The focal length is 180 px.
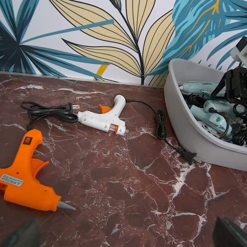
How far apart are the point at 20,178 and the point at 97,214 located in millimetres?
122

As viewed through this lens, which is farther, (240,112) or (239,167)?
(240,112)

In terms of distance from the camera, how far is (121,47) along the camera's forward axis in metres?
0.500

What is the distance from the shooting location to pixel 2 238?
0.755 feet

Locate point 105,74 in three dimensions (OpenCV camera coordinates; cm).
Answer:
(-5.2, -13.6, 54.3)

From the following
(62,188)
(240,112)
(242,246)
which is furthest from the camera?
(240,112)

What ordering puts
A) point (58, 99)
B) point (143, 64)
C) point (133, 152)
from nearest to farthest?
point (133, 152)
point (58, 99)
point (143, 64)

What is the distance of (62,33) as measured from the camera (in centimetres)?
42.9

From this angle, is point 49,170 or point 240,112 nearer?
point 49,170

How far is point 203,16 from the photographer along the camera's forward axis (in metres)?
0.510

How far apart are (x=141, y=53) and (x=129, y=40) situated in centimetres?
5.7

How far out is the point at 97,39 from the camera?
463 millimetres

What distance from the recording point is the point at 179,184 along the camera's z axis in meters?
0.369

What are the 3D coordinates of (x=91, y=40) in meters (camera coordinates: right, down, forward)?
(-0.080, -0.195, 0.462)

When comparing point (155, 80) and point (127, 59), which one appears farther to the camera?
point (155, 80)

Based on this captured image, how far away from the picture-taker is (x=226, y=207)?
1.208 ft

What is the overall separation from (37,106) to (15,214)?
189 millimetres

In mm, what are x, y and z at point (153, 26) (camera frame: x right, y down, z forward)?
(81, -243, 488)

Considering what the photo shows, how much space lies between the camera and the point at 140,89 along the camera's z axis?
0.553 m

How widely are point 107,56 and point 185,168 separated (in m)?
0.337

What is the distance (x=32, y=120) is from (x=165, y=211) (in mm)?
290

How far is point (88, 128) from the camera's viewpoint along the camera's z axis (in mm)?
388

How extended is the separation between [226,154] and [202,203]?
10.8 cm
